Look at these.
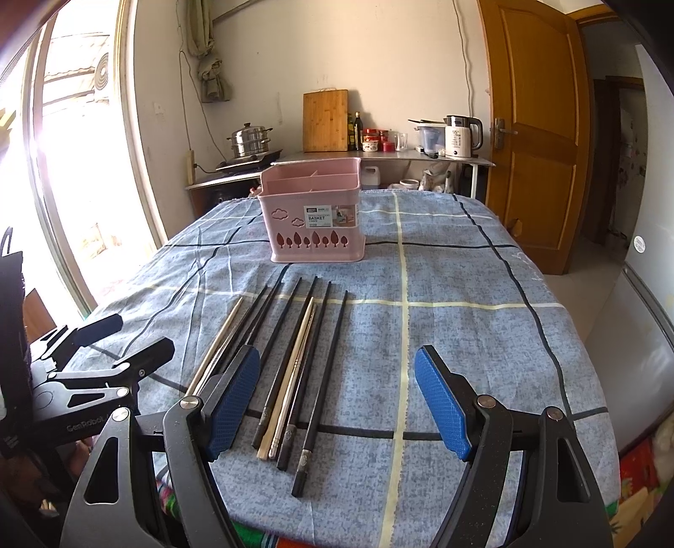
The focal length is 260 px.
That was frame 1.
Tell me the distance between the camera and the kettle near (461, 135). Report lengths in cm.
About 103.3 cm

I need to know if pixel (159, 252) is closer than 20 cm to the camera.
Nope

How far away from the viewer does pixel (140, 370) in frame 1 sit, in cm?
About 12.0 cm

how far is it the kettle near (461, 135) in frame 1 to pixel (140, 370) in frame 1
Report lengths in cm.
About 142.3 cm

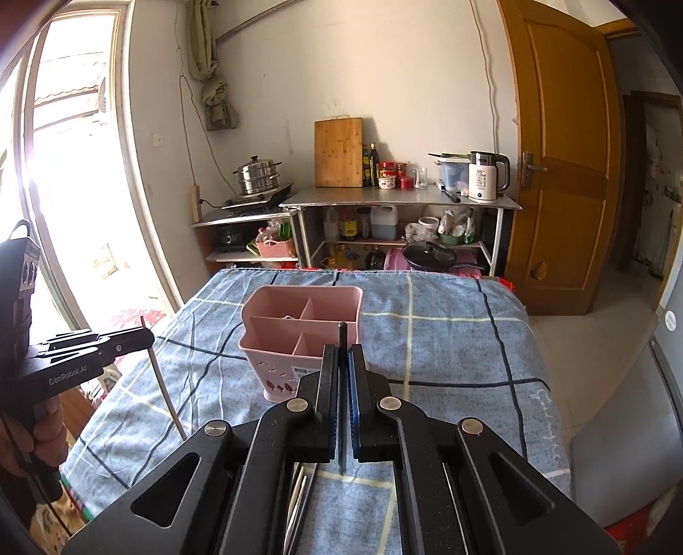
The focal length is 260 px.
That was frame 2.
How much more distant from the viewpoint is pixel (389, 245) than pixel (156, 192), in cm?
About 44.6 cm

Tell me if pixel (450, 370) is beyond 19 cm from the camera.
Yep

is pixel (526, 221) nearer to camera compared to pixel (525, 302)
Yep

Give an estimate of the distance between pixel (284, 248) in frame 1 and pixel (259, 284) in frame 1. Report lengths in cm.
About 7.5 cm

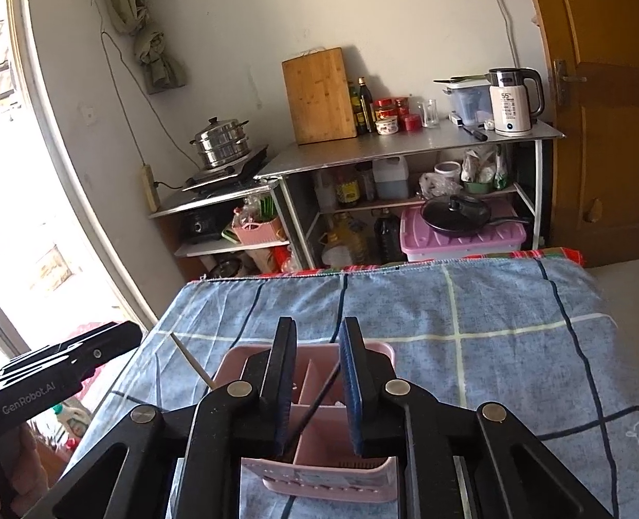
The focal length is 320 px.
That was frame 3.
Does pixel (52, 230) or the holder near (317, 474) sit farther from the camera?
Pixel (52, 230)

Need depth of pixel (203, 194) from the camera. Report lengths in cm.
About 134.3 cm

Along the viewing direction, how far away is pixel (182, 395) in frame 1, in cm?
About 20.6 cm

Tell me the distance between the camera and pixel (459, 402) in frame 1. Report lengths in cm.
About 7.2 cm

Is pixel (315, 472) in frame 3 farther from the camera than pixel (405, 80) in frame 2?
Nope

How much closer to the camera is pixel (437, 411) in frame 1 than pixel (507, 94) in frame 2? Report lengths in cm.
93.5 cm

